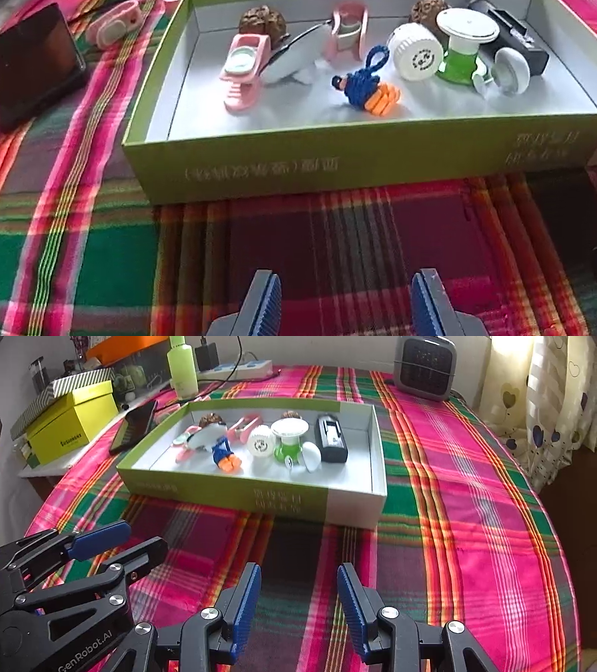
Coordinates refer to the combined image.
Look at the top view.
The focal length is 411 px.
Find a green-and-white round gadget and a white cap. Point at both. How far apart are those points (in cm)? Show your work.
Green-and-white round gadget: at (461, 44), depth ≈ 20.1 cm
White cap: at (414, 52), depth ≈ 20.0 cm
Gap across the image ≈ 2.6 cm
Depth gap = 20.1 - 20.0 = 0.1 cm
Distance = sqrt(gap across the image^2 + depth gap^2) = sqrt(2.6^2 + 0.1^2) = 2.6 cm
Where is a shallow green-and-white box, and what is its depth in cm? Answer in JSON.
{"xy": [364, 161], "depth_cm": 15.4}
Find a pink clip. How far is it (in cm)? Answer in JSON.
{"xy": [115, 24], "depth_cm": 24.7}
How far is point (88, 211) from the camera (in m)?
0.16
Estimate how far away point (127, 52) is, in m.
0.24
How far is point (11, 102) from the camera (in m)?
0.20
